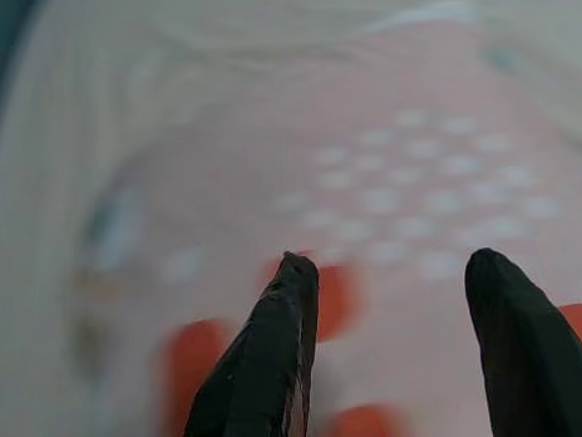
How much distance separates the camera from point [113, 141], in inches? About 22.3 inches
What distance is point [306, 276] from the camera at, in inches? About 4.0 inches
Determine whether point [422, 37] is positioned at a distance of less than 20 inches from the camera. Yes
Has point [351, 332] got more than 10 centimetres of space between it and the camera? Yes
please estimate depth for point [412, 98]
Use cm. About 29.9 centimetres
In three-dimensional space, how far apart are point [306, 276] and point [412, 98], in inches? About 8.8 inches
